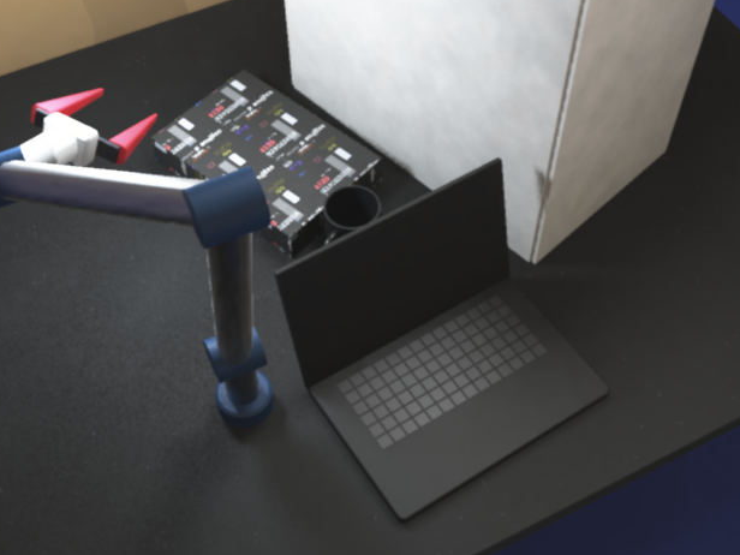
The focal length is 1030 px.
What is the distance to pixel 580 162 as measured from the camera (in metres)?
1.375

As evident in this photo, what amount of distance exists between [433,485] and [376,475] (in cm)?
7.1

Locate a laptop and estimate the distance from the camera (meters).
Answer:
(431, 345), 1.391 meters

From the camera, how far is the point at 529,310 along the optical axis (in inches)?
56.03

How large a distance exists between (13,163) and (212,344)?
1.006ft

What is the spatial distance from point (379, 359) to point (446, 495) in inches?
8.23

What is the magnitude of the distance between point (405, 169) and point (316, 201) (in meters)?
0.176

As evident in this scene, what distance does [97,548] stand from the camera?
1.239 metres

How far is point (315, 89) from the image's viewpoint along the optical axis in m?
1.652

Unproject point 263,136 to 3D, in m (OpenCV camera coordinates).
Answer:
(-0.161, -0.213, 1.564)

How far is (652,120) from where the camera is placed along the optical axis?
58.40 inches

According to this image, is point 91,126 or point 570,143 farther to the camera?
point 91,126

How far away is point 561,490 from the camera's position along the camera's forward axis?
1279 mm

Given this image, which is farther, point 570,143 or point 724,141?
point 724,141

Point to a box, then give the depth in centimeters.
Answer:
(275, 151), 154.5 centimeters

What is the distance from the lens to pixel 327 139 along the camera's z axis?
1.559m

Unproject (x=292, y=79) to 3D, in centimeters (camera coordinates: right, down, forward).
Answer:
(-12.7, -32.4, 169.7)

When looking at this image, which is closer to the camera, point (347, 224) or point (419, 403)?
point (419, 403)

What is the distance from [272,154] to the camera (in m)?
1.542
